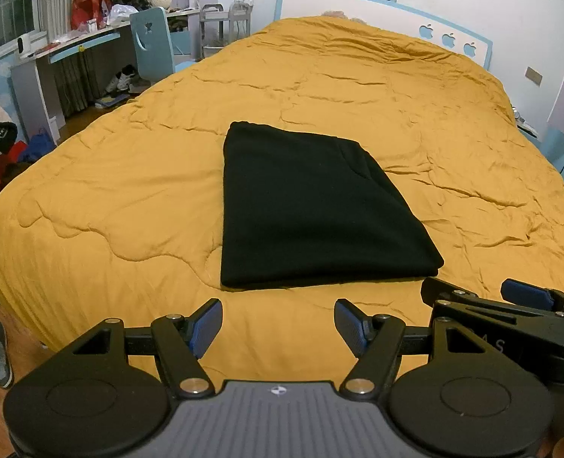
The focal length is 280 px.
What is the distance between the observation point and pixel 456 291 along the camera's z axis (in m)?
0.13

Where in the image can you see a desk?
(62, 53)

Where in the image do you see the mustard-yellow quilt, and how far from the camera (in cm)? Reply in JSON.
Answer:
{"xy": [126, 196], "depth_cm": 34.3}

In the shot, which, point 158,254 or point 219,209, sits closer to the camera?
point 158,254

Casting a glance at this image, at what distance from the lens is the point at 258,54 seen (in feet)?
3.62

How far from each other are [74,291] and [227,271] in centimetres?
18.1

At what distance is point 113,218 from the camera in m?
0.31

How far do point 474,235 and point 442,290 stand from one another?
1.142 ft

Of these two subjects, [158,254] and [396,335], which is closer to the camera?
[396,335]

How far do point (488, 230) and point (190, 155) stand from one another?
55.6cm

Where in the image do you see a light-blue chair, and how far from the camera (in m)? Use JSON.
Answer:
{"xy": [152, 46], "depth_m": 1.035}

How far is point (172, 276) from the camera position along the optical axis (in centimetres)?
26.5

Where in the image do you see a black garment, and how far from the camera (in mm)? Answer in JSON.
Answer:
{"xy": [310, 212], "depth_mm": 345}

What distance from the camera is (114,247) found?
0.903 ft

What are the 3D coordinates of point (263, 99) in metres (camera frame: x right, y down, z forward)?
(-0.049, -0.344, 0.694)

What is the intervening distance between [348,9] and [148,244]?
6.785ft

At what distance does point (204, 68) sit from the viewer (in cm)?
86.2

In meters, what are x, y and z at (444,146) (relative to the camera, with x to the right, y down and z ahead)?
(0.440, -0.227, 0.651)

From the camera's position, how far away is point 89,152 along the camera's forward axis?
1.454 feet

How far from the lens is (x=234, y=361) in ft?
0.72

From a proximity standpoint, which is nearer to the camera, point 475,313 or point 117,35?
point 475,313
